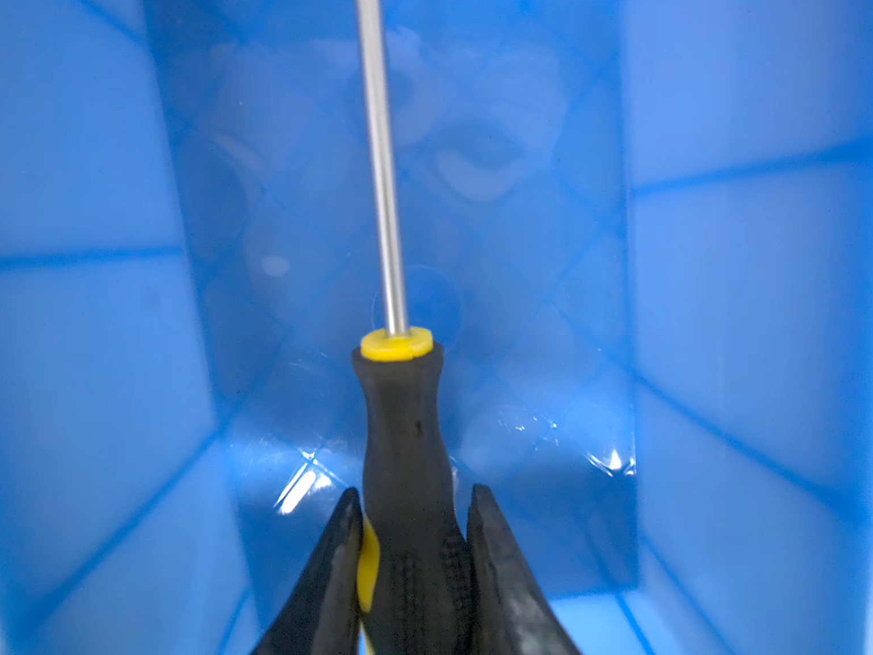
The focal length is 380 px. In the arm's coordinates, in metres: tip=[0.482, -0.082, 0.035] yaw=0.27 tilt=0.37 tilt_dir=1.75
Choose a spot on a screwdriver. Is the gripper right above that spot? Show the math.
Screwdriver: at (413, 560)
Spot straight below the gripper: (414, 523)
Error right in the picture ≈ -0.001 m
Error up in the picture ≈ 0.009 m, ignoring height (the point only appears below the landing spot because of the viewpoint)
Picture right, in the arm's axes = (cos(yaw), sin(yaw)) = (cos(0.27), sin(0.27)) = (0.964, 0.267)
Picture up, in the arm's axes = (-sin(yaw), cos(yaw)) = (-0.267, 0.964)
Move = error right * picture right + error up * picture up = -0.001 * (0.964, 0.267) + 0.009 * (-0.267, 0.964) = (-0.003, 0.008) m
Target = tip + move = (0.482, -0.082) + (-0.003, 0.008) = (0.479, -0.074) m
Length of the move = sqrt((-0.003)^2 + 0.008^2) = 0.009 m
Lined up (within 0.02 m)? 0.009 < 0.02, so yes
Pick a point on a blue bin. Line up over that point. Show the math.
Blue bin: at (672, 142)
Spot straight below the gripper: (414, 523)
Error right in the picture ≈ 0.056 m
Error up in the picture ≈ 0.084 m
Picture right, in the arm's axes = (cos(yaw), sin(yaw)) = (cos(0.27), sin(0.27)) = (0.964, 0.267)
Picture up, in the arm's axes = (-sin(yaw), cos(yaw)) = (-0.267, 0.964)
Move = error right * picture right + error up * picture up = 0.056 * (0.964, 0.267) + 0.084 * (-0.267, 0.964) = (0.032, 0.096) m
Target = tip + move = (0.482, -0.082) + (0.032, 0.096) = (0.514, 0.014) m
Length of the move = sqrt(0.032^2 + 0.096^2) = 0.101 m
Lined up before moving (within 0.02 m)? 0.101 >= 0.02, so no
